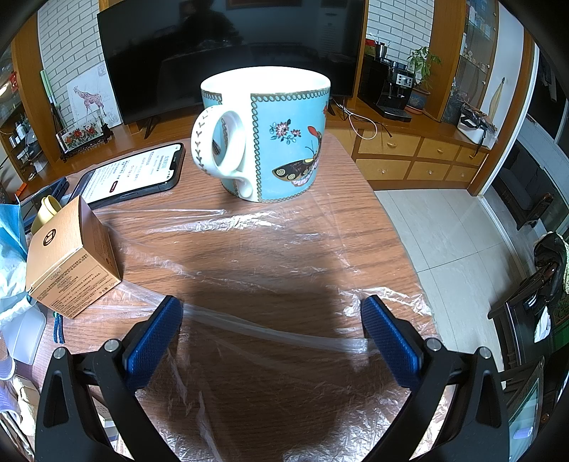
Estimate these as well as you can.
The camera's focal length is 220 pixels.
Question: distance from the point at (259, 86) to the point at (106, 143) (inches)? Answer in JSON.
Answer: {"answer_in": 52.8}

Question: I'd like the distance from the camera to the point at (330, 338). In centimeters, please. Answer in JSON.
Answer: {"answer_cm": 10.2}

